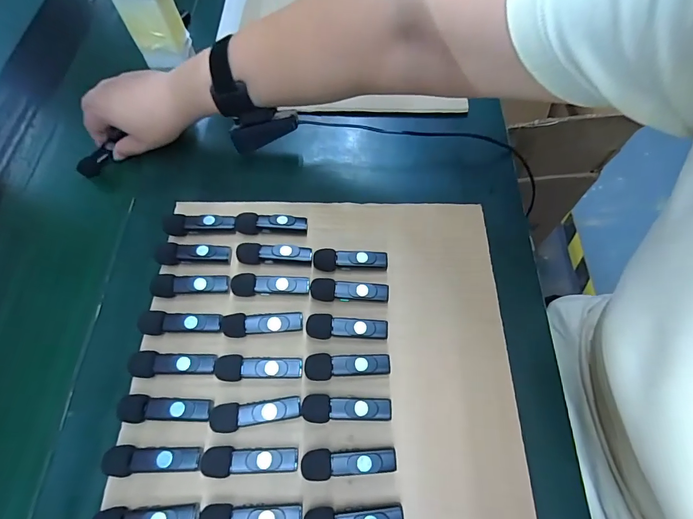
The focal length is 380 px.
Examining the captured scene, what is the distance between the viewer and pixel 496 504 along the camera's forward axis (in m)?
0.261

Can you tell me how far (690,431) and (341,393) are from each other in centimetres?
21.2

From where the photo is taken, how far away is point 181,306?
12.50 inches

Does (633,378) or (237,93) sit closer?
(633,378)

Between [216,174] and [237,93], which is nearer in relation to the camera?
[237,93]

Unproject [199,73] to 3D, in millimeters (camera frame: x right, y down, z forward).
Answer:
(-131, -166, 334)

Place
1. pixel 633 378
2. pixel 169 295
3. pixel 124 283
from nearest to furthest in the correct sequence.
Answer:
pixel 633 378 < pixel 169 295 < pixel 124 283

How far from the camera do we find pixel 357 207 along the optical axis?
363 mm

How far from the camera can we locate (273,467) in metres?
0.255

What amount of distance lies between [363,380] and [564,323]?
0.242m

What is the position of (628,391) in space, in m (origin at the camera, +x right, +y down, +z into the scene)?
(0.181, 0.085, 0.241)

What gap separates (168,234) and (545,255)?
1.103 meters

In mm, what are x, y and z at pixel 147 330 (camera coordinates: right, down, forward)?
(-159, 57, 299)

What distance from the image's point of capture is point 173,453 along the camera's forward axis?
25.8cm

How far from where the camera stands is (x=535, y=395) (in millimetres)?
295

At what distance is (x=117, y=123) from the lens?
36.6 cm

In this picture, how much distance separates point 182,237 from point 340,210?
0.148m

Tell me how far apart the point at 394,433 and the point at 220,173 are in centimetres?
32.5

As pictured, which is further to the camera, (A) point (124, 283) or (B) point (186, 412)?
(A) point (124, 283)

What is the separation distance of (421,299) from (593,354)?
182 mm

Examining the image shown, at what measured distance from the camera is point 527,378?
0.299 metres

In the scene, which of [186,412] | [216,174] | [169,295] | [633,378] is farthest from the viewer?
[216,174]

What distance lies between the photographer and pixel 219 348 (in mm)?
304
